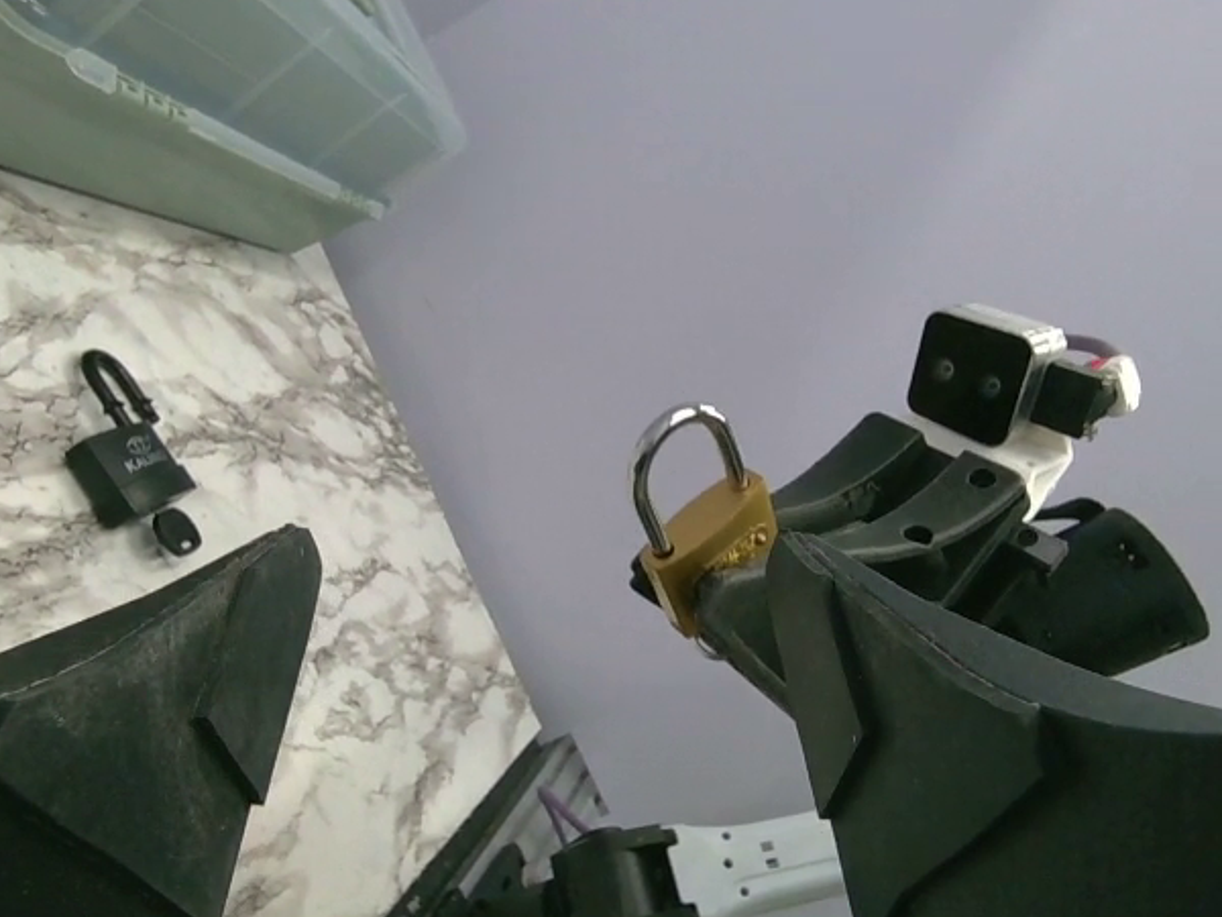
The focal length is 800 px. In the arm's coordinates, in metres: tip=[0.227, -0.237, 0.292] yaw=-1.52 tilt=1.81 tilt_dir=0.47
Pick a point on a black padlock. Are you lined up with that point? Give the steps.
Black padlock: pixel (125, 467)
Where the gripper would land if lowered vertically: left of the picture
Error right in the picture ≈ -0.039 m (measured parallel to the ground, though from here the point appears right of the landing spot)
Error up in the picture ≈ 0.255 m
Picture right, in the arm's axes = (cos(yaw), sin(yaw)) = (cos(-1.52), sin(-1.52)) = (0.051, -0.999)
Picture up, in the arm's axes = (-sin(yaw), cos(yaw)) = (0.999, 0.051)
Move = error right × picture right + error up × picture up = -0.039 × (0.051, -0.999) + 0.255 × (0.999, 0.051) = (0.253, 0.052) m
Goal = tip + move = (0.227, -0.237) + (0.253, 0.052) = (0.480, -0.185) m
Length of the move = √(0.253² + 0.052²) = 0.258 m
Lined up (within 0.02 m)? 0.258 ≥ 0.02, so no
